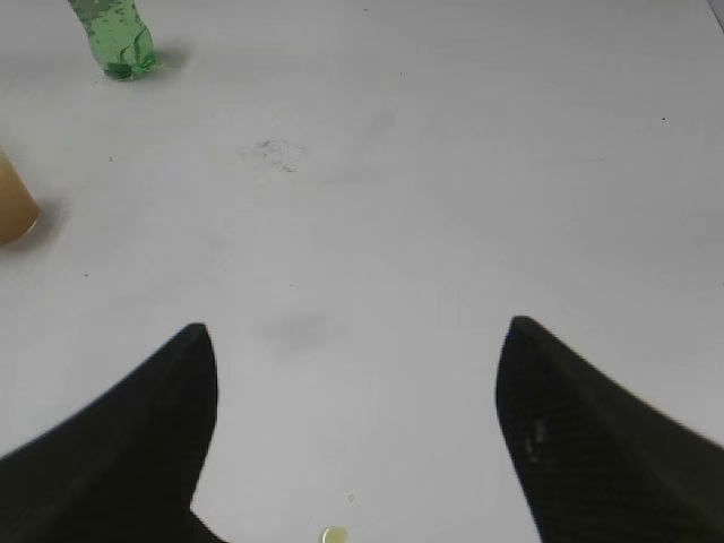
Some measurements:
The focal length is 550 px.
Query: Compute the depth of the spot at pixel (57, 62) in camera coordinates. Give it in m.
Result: Around 0.600 metres.
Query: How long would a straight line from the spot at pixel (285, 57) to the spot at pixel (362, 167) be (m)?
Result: Around 0.188 metres.
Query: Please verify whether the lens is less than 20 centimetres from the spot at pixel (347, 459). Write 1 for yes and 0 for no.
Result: 0
